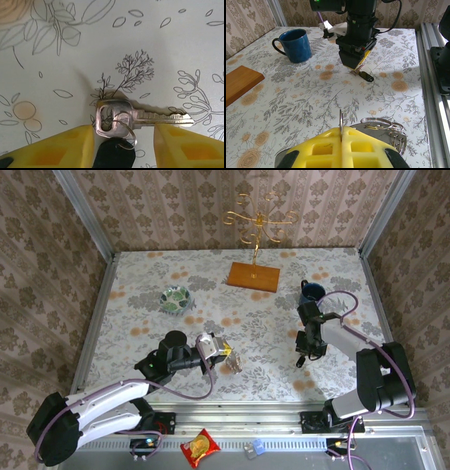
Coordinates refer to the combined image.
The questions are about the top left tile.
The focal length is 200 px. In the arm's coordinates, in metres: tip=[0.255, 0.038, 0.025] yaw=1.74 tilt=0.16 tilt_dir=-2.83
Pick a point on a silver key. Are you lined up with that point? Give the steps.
Silver key: pixel (146, 115)
Where the gripper would land: (124, 115)
Error right in the image: about 0.011 m
Error up in the image: about 0.000 m
Image right, in the arm's axes = (cos(yaw), sin(yaw)) = (cos(1.74), sin(1.74)) = (-0.168, 0.986)
Image up, in the arm's axes = (-sin(yaw), cos(yaw)) = (-0.986, -0.168)
Move = error right * image right + error up * image up = 0.011 * (-0.168, 0.986) + 0.000 * (-0.986, -0.168) = (-0.002, 0.011) m
Target = tip + move = (0.255, 0.038) + (-0.002, 0.011) = (0.253, 0.049) m
Length of the move = sqrt((-0.002)^2 + 0.011^2) = 0.011 m
Lined up (within 0.02 m)? 0.011 < 0.02, so yes
